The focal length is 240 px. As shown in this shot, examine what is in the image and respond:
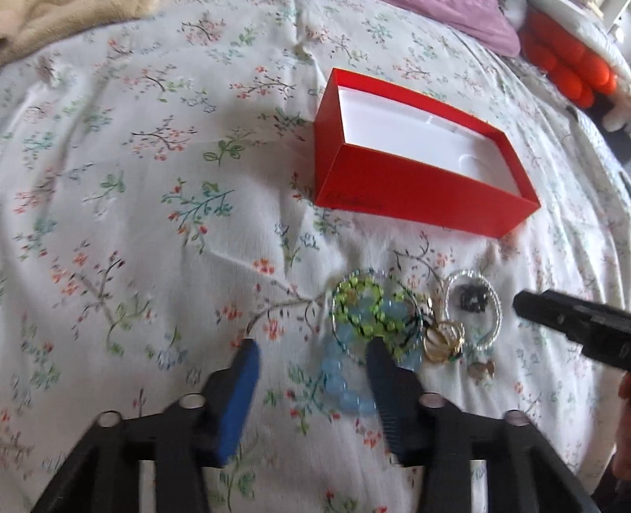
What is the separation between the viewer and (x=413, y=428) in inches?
2.67

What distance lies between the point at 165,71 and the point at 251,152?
151mm

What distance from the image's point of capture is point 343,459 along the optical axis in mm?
130

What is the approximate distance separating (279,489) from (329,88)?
0.853 feet

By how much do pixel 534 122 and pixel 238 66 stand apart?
0.501 metres

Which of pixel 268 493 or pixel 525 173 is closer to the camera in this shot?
pixel 268 493

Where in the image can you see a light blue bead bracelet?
(343, 379)

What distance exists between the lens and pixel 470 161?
0.707 ft

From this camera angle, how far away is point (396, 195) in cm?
18.2

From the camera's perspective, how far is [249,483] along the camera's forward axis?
112mm

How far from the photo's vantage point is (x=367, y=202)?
190mm

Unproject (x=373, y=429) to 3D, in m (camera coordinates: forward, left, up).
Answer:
(0.144, -0.033, -0.094)

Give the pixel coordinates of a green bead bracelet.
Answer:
[363,311]

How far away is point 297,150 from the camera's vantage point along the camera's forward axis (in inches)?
8.07

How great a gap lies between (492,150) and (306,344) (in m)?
0.247

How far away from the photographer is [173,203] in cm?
16.3

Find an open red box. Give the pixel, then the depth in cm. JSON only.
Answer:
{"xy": [414, 197], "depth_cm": 18.2}

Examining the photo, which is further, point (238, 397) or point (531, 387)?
point (531, 387)

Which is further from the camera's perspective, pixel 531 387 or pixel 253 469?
pixel 531 387

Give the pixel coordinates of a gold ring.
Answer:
(441, 343)

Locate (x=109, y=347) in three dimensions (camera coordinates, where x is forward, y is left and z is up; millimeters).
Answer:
(123, 112, -45)
